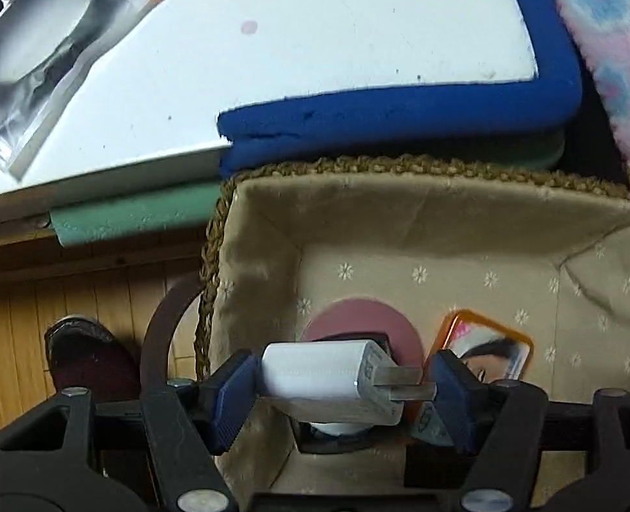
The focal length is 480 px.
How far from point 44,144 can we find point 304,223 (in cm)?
16.9

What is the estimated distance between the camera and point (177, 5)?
265mm

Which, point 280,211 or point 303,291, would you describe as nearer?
point 280,211

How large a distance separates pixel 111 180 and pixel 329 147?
0.133 meters

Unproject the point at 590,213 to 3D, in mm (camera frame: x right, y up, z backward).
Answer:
(138, 21, -213)

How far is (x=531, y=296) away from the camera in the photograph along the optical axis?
0.934ft

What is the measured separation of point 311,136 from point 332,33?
0.070m

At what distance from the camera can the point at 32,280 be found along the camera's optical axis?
1.747 ft

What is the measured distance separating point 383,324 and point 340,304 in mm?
28

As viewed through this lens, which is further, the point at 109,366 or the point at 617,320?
the point at 109,366

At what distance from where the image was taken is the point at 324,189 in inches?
8.49

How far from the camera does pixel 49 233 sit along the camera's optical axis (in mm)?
317

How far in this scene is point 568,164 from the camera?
11.65 inches

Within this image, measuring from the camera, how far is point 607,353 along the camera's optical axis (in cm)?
23.7

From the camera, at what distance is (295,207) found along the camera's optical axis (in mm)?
232

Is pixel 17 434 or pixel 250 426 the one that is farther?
pixel 250 426

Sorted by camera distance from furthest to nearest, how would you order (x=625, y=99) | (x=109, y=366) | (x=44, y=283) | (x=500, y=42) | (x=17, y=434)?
(x=44, y=283), (x=109, y=366), (x=500, y=42), (x=625, y=99), (x=17, y=434)

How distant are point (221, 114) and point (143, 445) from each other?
7.78 inches

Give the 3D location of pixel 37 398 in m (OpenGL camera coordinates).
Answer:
(-0.356, -0.180, -0.522)

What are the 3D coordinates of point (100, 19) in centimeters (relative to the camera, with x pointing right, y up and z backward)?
(-13.5, 14.4, -25.2)

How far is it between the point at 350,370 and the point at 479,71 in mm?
200

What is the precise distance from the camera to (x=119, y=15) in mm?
256

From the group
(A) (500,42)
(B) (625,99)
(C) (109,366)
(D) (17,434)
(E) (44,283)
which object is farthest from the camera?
(E) (44,283)
